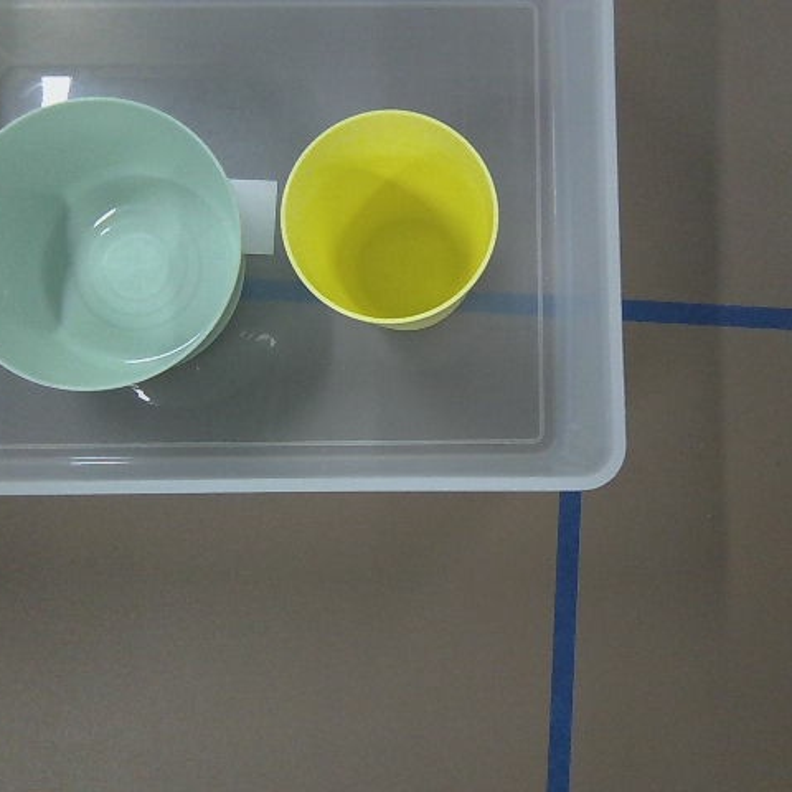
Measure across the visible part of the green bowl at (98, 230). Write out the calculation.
Real size ~ 11.8 cm
Edges: (95, 99), (95, 390)
Apparent size = 390 - 99 = 291 px
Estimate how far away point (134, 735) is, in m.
0.339
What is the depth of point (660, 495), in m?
0.350
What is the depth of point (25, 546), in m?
0.344
